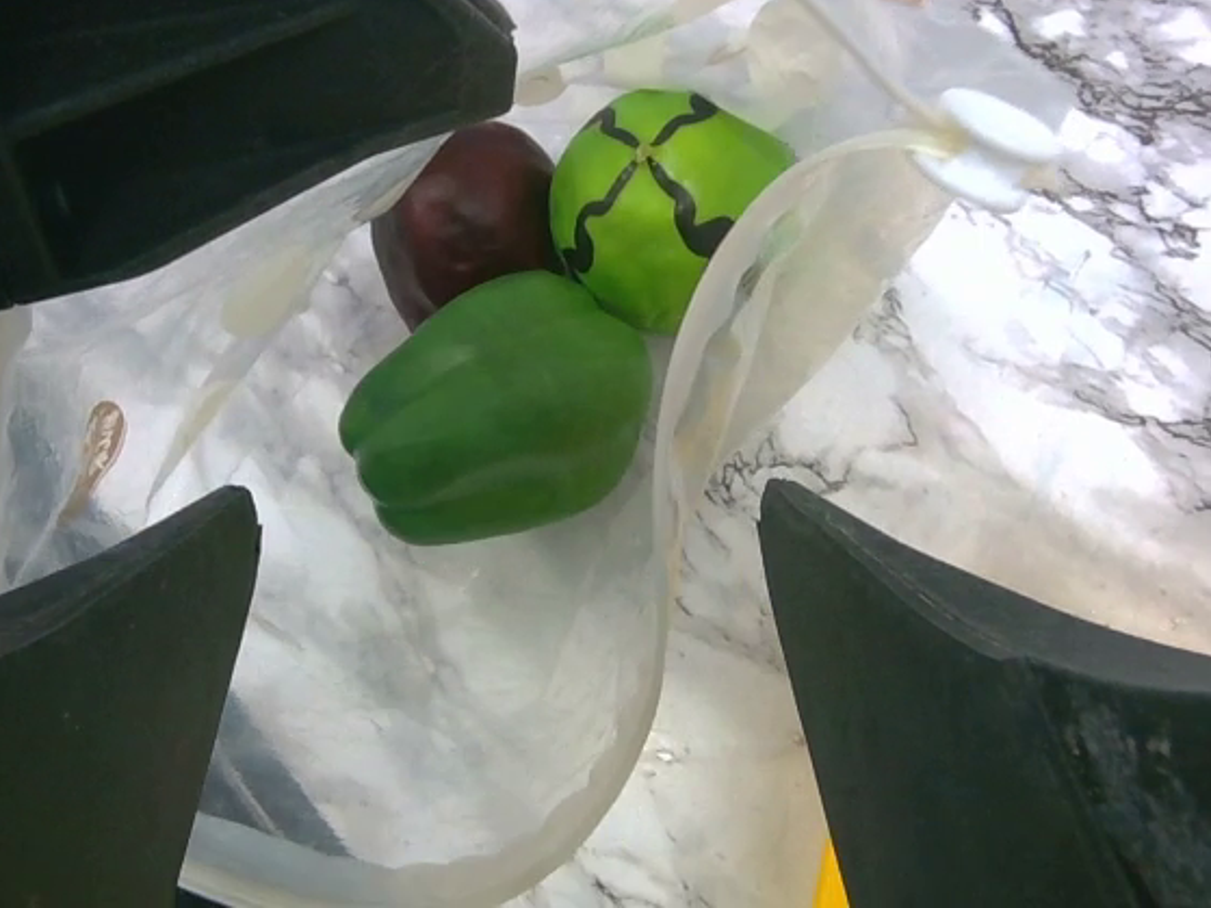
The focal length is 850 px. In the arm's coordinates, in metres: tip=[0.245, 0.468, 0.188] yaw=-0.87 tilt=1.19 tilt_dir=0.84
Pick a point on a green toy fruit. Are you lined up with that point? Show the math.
Green toy fruit: pixel (657, 176)
Where the gripper would land if lowered vertically: (680, 577)
Error right in the image ≈ 0.015 m (as if seen from straight overhead; perspective puts the point's pixel left of the landing spot)
Error up in the image ≈ 0.106 m
Image right, in the arm's axes = (cos(yaw), sin(yaw)) = (cos(-0.87), sin(-0.87)) = (0.645, -0.764)
Image up, in the arm's axes = (-sin(yaw), cos(yaw)) = (0.764, 0.645)
Move = error right × image right + error up × image up = 0.015 × (0.645, -0.764) + 0.106 × (0.764, 0.645) = (0.091, 0.057) m
New position = tip + move = (0.245, 0.468) + (0.091, 0.057) = (0.336, 0.525) m
Length of the move = √(0.091² + 0.057²) = 0.107 m
Lined up (within 0.02 m)? 0.107 ≥ 0.02, so no
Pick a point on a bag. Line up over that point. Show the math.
Bag: pixel (440, 707)
Where the gripper would land if lowered vertically: (680, 577)
Error right in the image ≈ -0.093 m
Error up in the image ≈ -0.044 m
Image right, in the arm's axes = (cos(yaw), sin(yaw)) = (cos(-0.87), sin(-0.87)) = (0.645, -0.764)
Image up, in the arm's axes = (-sin(yaw), cos(yaw)) = (0.764, 0.645)
Move = error right × image right + error up × image up = -0.093 × (0.645, -0.764) + (-0.044) × (0.764, 0.645) = (-0.094, 0.043) m
New position = tip + move = (0.245, 0.468) + (-0.094, 0.043) = (0.151, 0.511) m
Length of the move = √((-0.094)² + 0.043²) = 0.103 m
Lined up before moving (within 0.02 m)? 0.103 ≥ 0.02, so no
